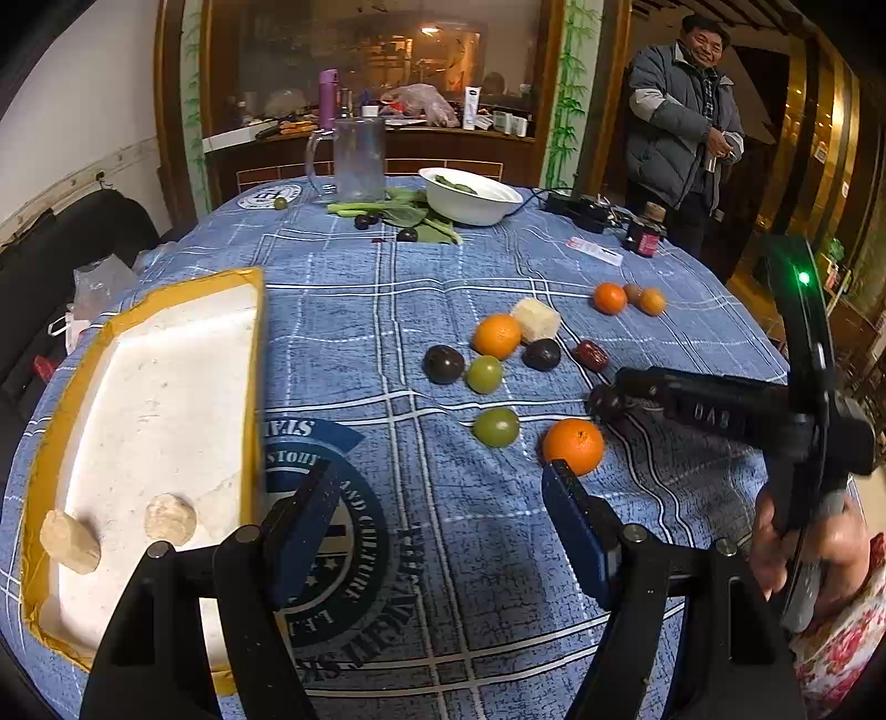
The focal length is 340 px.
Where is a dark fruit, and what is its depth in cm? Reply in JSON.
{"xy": [444, 363], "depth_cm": 22.3}
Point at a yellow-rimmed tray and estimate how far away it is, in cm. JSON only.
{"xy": [158, 409], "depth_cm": 18.9}
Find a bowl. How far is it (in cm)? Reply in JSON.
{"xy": [493, 201], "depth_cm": 38.7}
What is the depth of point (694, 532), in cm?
15.3
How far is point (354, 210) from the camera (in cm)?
44.8
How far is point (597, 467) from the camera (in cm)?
19.1
